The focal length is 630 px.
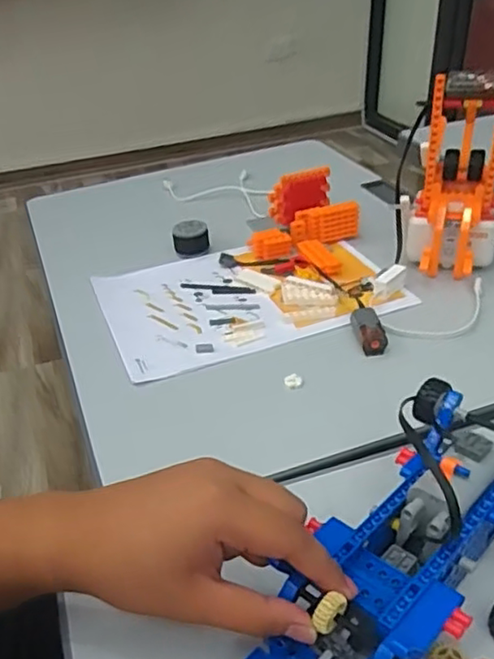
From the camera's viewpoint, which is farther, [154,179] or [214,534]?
[154,179]

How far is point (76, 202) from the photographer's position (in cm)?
103.1

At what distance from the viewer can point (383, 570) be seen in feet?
1.090

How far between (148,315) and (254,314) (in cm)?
11.3

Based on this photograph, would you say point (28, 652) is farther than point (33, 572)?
Yes

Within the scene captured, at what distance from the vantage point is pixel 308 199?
2.581 feet

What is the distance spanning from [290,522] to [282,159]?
0.849 m

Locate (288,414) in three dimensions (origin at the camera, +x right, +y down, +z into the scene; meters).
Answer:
(0.039, 0.082, 0.605)

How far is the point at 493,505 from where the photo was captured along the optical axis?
0.359 meters

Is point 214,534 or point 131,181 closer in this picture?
point 214,534

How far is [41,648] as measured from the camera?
0.573 metres

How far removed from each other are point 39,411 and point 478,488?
1.335 metres

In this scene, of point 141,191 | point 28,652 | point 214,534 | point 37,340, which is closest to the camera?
point 214,534

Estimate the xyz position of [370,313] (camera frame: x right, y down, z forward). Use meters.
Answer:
(0.114, -0.014, 0.599)

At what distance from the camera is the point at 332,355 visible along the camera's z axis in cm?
58.4

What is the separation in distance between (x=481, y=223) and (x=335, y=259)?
0.146m

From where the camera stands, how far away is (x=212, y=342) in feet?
1.988

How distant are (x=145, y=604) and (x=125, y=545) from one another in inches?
1.20

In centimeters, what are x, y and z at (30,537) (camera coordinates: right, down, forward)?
(-11.0, 10.5, 30.6)

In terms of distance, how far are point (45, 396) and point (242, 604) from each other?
1.363 metres

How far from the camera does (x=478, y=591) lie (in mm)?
367

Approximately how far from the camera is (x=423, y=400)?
399mm

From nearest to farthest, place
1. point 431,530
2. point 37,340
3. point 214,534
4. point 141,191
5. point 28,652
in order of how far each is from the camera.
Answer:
point 214,534 → point 431,530 → point 28,652 → point 141,191 → point 37,340
